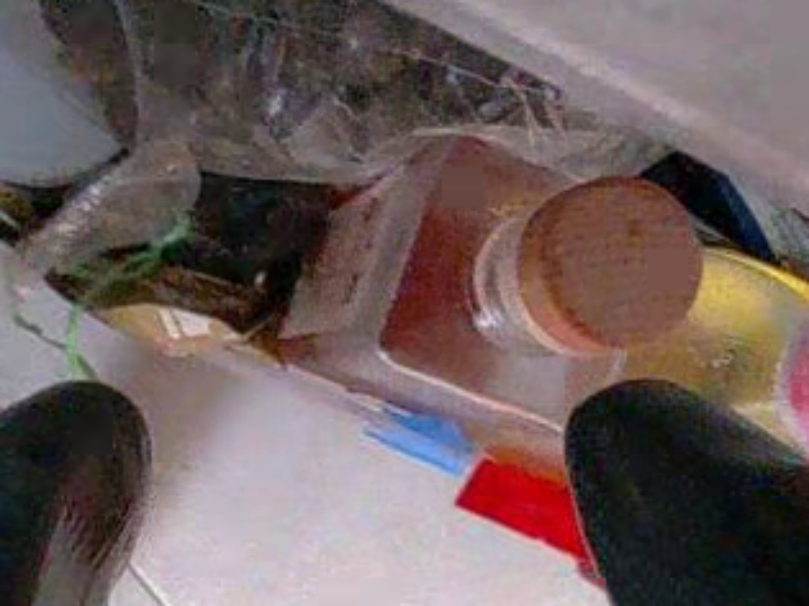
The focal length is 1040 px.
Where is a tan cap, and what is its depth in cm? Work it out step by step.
Pixel: (612, 247)
Endpoints: (520, 264), (699, 264)
Apparent size = 699 - 520 = 179 px
Actual size ≈ 3.3 cm
Distance = focal length × actual size / apparent size = 1040 × 3.3 / 179 = 19.2 cm
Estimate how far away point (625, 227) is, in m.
0.191
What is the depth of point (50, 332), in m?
0.627
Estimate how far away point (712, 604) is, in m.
0.072
